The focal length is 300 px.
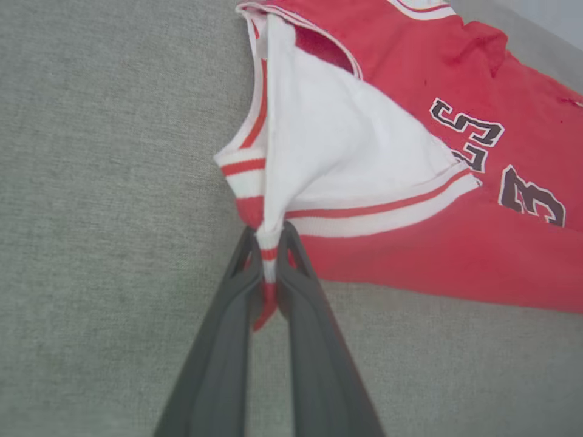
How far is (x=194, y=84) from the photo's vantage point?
0.582ft

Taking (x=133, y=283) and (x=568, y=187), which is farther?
(x=568, y=187)

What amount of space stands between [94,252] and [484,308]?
254 millimetres

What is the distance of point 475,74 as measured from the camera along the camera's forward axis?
0.854 feet

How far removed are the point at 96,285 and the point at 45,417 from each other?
0.060m

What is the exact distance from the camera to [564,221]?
259 millimetres

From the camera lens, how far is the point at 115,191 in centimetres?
15.0

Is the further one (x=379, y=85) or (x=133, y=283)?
(x=379, y=85)

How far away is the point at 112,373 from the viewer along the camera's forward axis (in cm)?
13.8

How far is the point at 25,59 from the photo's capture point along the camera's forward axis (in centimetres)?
15.0

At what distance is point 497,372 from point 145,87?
1.003 feet

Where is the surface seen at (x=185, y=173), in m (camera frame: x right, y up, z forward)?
(-0.059, 0.025, 0.164)

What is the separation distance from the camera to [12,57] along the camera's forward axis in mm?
148

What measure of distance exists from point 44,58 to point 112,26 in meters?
0.043

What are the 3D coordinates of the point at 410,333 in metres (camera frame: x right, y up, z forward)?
(0.077, -0.074, 0.196)

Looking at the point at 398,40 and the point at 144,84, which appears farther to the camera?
the point at 398,40

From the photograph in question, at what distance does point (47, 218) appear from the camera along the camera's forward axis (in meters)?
0.138
